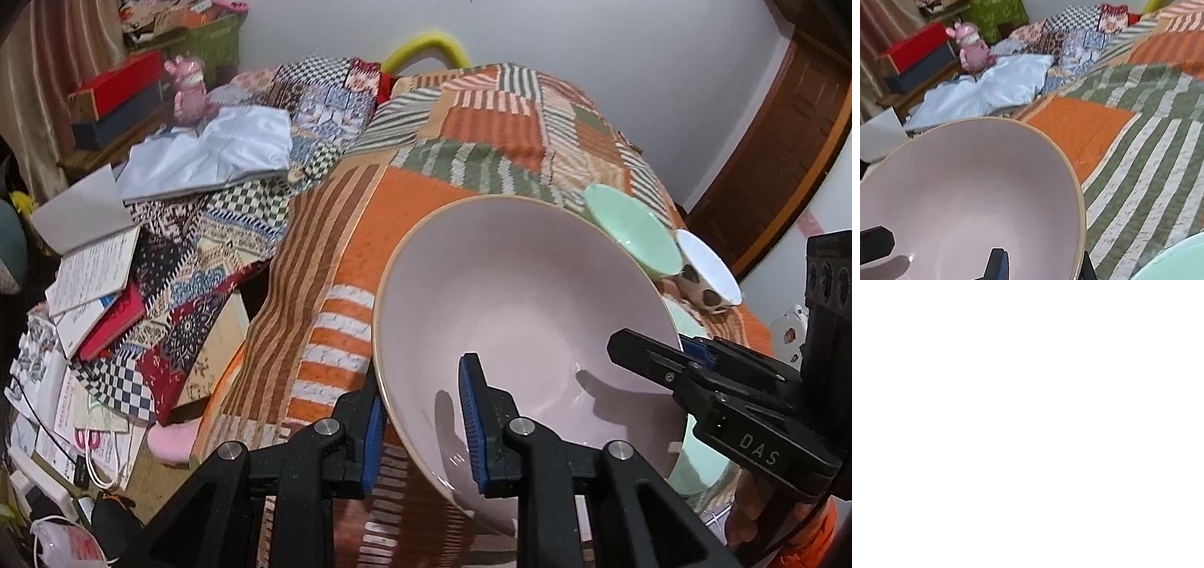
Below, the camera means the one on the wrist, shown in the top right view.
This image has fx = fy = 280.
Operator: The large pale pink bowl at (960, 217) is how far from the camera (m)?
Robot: Approximately 0.173 m
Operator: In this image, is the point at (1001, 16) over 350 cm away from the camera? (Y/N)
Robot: N
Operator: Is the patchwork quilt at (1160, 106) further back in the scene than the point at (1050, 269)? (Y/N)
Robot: Y
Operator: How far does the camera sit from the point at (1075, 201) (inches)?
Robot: Approximately 4.4 in
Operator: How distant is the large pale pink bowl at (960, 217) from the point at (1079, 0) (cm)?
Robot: Approximately 171.2 cm
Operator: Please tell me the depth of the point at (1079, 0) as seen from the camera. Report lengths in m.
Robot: Approximately 1.585 m
